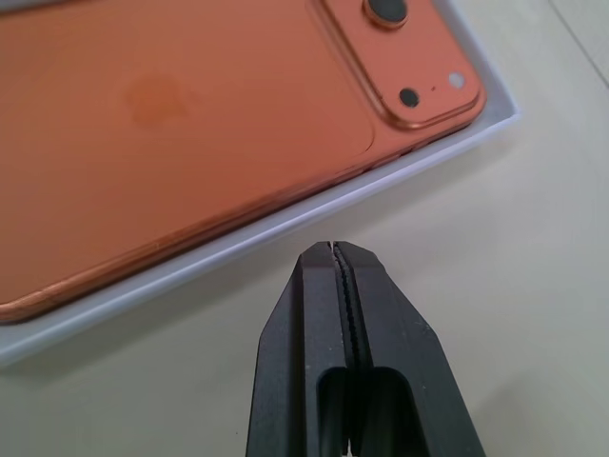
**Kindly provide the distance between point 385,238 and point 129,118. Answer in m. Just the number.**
0.087

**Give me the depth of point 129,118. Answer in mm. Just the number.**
109

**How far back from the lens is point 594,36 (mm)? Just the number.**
186

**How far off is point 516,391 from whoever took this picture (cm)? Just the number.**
11.9

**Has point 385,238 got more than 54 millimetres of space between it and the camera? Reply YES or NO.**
YES

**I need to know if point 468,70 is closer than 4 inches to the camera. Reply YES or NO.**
NO

